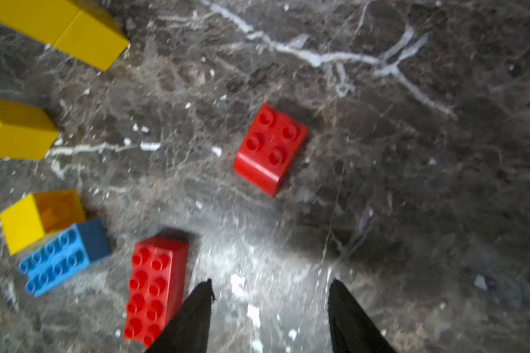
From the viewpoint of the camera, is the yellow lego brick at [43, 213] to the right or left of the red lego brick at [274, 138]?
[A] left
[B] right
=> [A]
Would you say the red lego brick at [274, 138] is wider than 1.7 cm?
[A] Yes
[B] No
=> [A]
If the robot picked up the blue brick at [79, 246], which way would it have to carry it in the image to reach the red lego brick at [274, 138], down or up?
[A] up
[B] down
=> [A]
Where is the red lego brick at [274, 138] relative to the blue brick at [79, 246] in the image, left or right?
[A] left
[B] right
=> [B]
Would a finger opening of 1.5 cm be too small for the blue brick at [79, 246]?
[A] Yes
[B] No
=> [A]
